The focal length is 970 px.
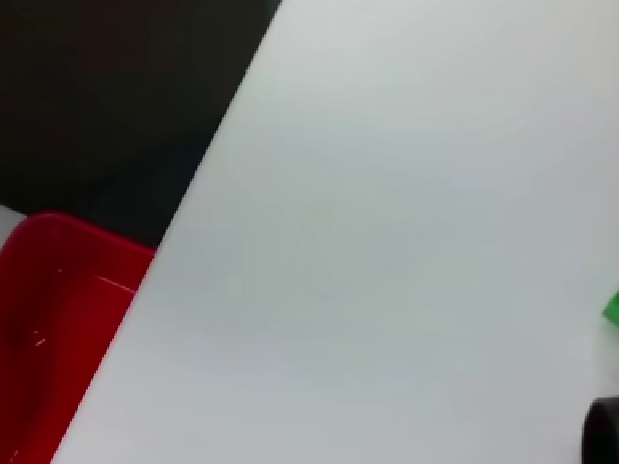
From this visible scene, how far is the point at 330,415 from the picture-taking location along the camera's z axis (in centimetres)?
23.3

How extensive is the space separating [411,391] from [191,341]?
0.184ft

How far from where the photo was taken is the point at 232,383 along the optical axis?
237 millimetres

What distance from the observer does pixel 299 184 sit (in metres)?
0.257

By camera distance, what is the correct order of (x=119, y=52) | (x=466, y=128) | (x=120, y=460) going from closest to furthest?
1. (x=120, y=460)
2. (x=466, y=128)
3. (x=119, y=52)

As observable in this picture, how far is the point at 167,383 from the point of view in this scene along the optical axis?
237 millimetres

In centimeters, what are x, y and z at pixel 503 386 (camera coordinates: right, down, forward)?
(4.7, 3.7, 23.4)

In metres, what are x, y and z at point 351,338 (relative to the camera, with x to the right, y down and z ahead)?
(0.010, 0.026, 0.240)

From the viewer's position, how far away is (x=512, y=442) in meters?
0.229

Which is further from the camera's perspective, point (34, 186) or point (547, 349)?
point (34, 186)

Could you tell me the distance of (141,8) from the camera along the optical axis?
0.800m

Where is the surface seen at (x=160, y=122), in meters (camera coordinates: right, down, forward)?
(-0.144, -0.106, 0.941)

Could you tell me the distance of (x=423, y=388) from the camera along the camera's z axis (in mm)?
235

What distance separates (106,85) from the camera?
0.853 meters

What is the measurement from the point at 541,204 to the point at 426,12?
0.216ft

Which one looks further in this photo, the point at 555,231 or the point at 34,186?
the point at 34,186

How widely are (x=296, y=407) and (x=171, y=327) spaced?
3.8 cm

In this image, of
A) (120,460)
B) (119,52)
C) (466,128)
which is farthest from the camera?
(119,52)

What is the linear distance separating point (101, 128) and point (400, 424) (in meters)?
0.714

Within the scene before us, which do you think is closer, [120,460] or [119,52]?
[120,460]

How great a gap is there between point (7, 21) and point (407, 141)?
1.868ft

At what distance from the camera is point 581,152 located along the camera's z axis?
25.7 centimetres
